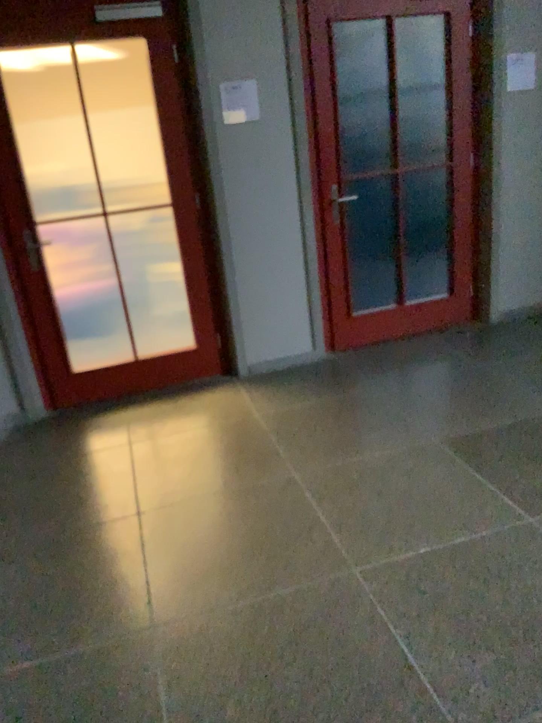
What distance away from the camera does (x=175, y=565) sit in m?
2.20

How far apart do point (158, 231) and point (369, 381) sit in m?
1.52

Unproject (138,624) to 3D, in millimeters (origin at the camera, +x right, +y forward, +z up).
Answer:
(-419, 1942, -863)

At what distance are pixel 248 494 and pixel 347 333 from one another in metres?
1.75

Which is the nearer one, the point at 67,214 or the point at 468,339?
the point at 67,214

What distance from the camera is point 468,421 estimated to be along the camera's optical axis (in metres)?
2.98

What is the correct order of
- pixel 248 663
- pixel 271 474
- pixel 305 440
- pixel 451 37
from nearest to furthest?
pixel 248 663, pixel 271 474, pixel 305 440, pixel 451 37

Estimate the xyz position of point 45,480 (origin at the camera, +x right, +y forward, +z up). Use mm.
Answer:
(-1071, 2904, -603)

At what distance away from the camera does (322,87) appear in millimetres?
3576

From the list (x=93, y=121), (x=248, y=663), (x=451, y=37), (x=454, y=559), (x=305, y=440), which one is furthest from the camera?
(x=451, y=37)

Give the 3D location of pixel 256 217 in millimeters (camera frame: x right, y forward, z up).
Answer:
(-77, 3639, 813)

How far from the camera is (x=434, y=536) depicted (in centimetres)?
219

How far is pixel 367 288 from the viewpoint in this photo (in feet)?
13.4

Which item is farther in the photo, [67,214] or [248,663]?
[67,214]

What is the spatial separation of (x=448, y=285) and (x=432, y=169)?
2.59 feet

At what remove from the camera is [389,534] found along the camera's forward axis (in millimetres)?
2227

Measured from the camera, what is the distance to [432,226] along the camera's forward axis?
408 cm

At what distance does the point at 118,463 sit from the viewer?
2.98 metres

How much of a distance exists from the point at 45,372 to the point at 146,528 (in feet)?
5.09

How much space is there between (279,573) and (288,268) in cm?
212

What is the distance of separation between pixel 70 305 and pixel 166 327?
57cm

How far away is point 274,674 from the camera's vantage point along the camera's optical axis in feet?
5.57
